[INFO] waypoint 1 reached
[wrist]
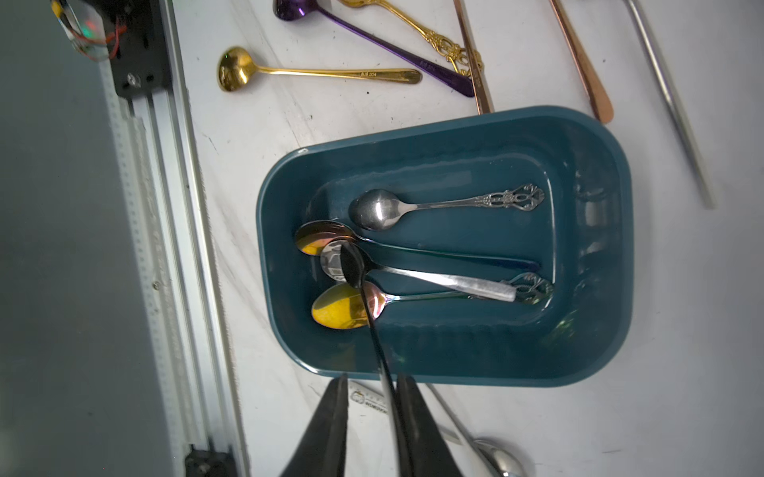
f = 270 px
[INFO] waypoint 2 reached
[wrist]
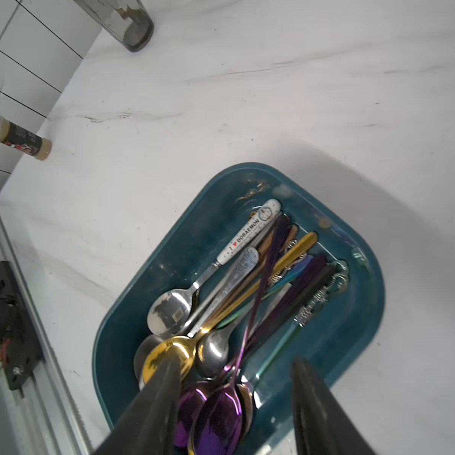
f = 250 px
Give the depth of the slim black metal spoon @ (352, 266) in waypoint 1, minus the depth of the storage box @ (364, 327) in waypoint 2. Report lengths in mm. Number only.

88

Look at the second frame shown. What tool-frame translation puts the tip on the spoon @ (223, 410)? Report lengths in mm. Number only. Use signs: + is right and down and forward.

-10, 140, 67

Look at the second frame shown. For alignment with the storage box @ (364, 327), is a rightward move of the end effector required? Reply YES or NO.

YES.

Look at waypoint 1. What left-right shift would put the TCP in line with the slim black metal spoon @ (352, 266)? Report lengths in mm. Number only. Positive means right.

-19

